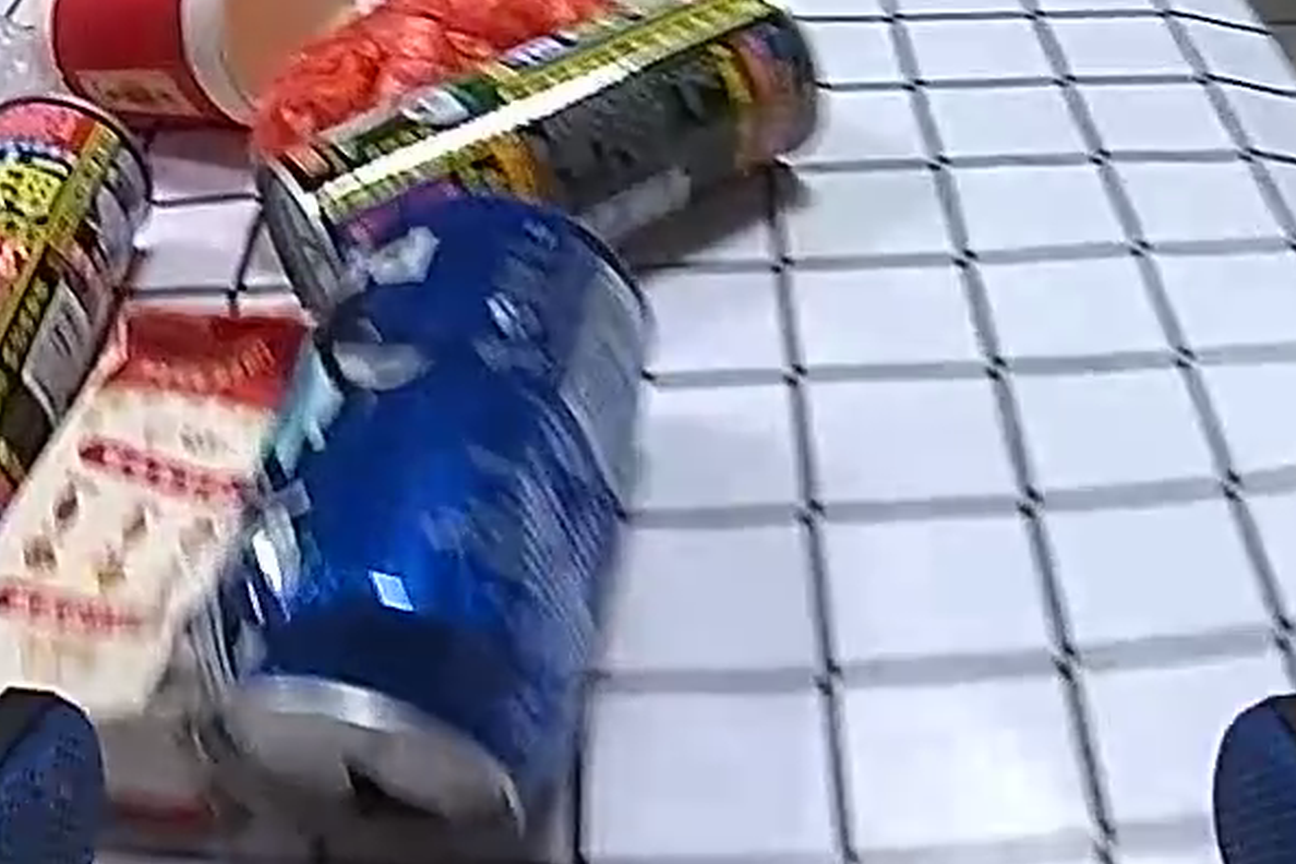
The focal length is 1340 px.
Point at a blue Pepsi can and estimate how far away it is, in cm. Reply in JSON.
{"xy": [402, 640], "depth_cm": 18.8}
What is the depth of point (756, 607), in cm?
25.1
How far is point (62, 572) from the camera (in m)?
0.225
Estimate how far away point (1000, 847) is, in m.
0.210
